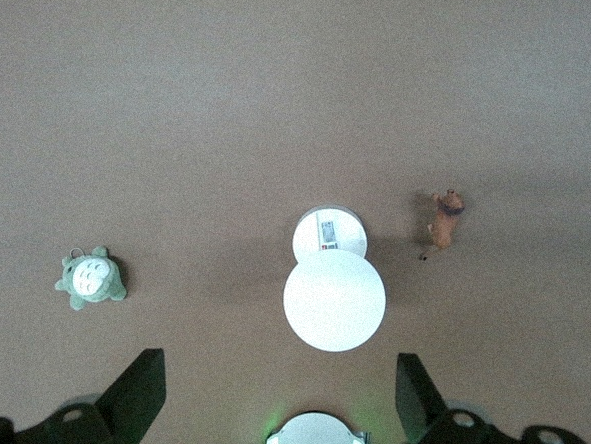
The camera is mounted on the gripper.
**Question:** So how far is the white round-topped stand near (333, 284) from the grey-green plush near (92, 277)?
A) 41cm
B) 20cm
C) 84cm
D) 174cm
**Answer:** A

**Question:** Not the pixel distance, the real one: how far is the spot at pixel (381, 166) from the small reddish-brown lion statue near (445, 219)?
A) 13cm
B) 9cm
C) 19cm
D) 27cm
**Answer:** A

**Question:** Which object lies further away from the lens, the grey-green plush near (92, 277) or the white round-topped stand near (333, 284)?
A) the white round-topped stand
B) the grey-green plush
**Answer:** B

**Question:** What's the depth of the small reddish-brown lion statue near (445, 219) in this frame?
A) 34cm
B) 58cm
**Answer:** B

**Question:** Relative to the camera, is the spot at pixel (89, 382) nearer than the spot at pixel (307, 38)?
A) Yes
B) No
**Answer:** B

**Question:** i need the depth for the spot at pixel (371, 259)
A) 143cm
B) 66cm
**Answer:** B

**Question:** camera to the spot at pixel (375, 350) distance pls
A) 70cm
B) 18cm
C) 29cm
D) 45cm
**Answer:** A

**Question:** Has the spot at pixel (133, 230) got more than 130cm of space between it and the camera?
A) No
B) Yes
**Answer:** A

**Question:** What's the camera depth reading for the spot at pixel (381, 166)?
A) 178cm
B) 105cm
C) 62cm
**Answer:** C

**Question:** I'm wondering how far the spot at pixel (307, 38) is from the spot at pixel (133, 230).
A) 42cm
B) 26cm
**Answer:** A

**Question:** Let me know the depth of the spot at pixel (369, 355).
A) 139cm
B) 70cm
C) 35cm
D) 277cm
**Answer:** B

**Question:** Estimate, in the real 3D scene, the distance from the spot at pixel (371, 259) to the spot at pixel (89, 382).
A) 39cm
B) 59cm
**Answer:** B

